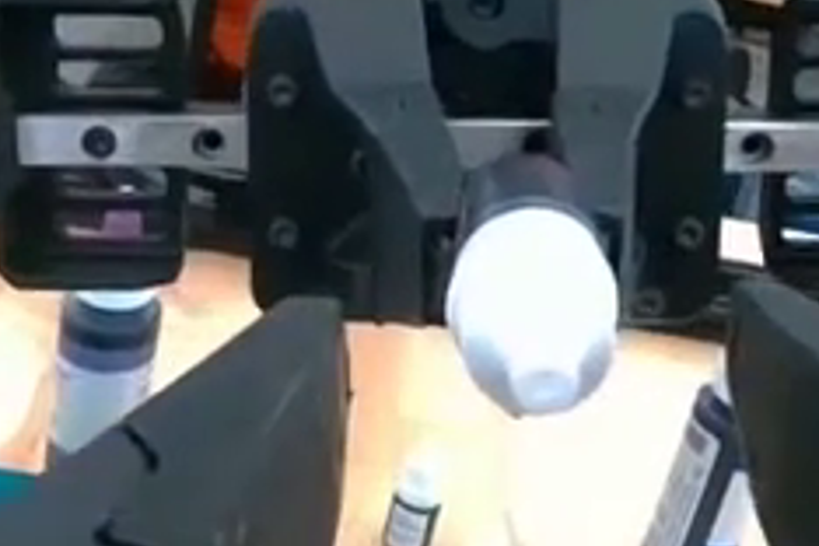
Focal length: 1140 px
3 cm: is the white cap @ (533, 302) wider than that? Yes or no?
No

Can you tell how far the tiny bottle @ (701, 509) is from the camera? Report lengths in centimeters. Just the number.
42.5

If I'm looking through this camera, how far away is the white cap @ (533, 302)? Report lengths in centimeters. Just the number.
11.1

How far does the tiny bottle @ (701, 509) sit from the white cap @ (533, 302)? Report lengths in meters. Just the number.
0.349

